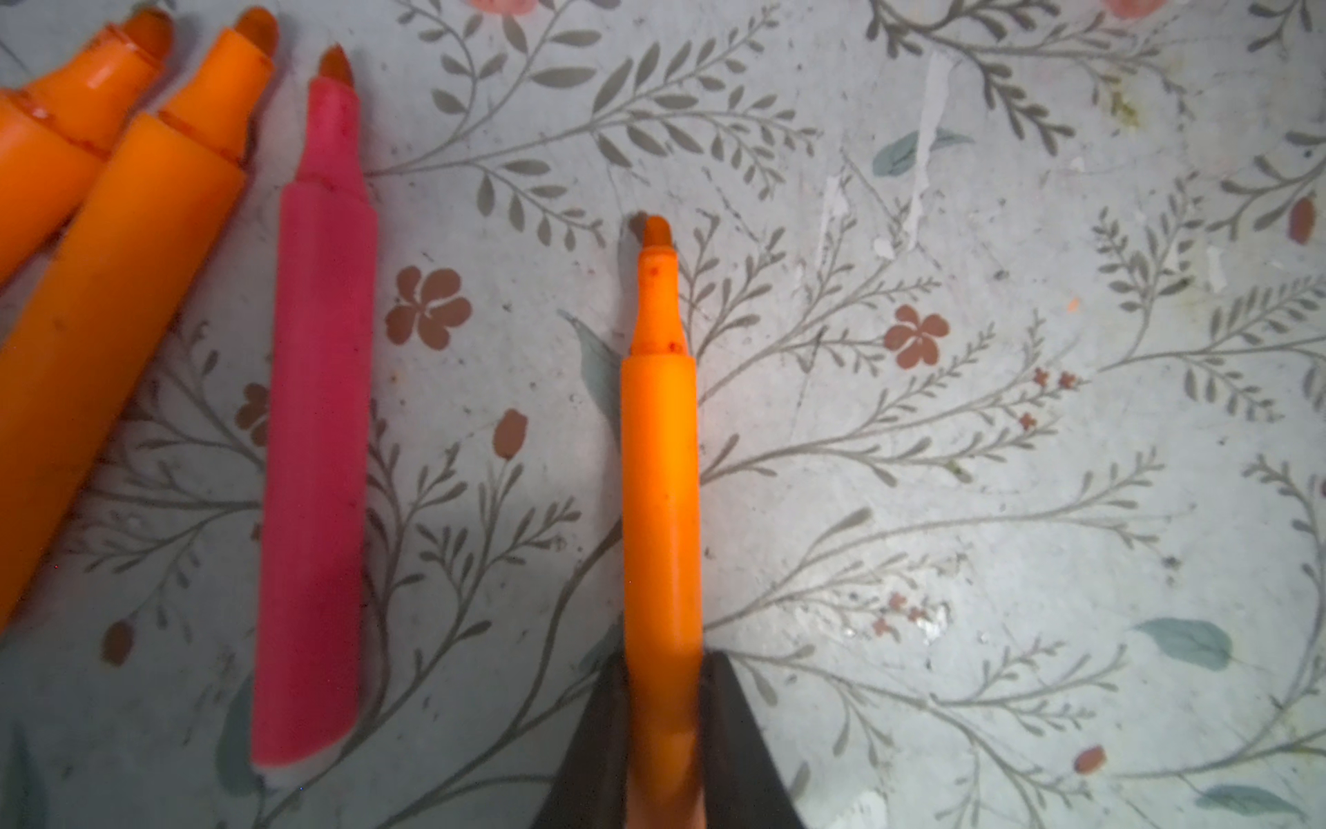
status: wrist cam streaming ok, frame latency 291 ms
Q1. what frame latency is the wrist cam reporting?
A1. The wrist cam is reporting a frame latency of 291 ms.

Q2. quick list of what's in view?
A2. markers, floral-patterned surface, dark gripper fingers

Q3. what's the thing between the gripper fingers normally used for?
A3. It's normally used for writing, colouring or highlighting.

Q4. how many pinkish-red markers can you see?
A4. There is one pinkish-red marker.

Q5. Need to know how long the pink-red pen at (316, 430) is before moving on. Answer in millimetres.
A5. 131mm

